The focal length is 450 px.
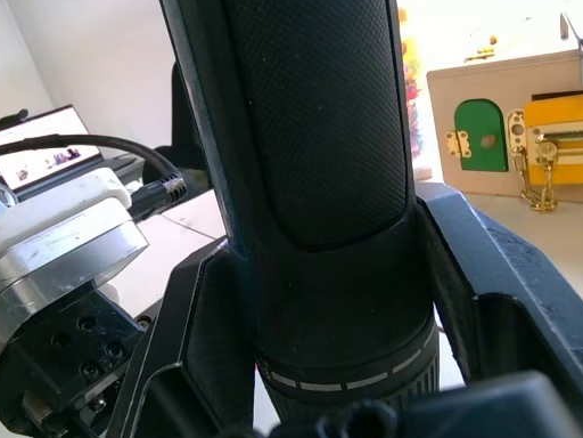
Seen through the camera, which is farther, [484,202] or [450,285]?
[484,202]

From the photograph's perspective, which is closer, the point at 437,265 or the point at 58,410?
the point at 437,265

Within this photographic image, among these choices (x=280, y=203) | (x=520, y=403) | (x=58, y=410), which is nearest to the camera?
(x=520, y=403)

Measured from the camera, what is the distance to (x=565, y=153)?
0.35 meters

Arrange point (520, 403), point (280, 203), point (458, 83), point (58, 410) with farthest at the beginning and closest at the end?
point (458, 83), point (58, 410), point (280, 203), point (520, 403)

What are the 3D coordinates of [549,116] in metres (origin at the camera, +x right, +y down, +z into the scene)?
(0.199, -0.079, 0.344)

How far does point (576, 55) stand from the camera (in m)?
0.31

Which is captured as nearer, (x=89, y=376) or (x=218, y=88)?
(x=218, y=88)

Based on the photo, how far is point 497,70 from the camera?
0.36m

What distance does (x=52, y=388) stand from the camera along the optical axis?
0.424ft

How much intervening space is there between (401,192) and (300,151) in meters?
0.02

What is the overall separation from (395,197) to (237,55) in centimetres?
3.3

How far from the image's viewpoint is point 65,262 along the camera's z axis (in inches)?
4.69

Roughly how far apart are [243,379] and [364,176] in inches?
1.68

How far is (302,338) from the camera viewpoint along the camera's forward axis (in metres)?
0.08

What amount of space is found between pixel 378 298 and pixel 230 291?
0.03 meters

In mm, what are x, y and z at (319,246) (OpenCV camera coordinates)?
(4, 4, 72)

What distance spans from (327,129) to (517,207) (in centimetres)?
37.8

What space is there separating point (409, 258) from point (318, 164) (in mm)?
25

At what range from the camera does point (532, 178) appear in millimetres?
373

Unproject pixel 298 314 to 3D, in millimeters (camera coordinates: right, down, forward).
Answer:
(1, 16, 78)

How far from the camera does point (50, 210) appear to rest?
119 mm

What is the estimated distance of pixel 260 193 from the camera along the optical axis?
0.222 feet
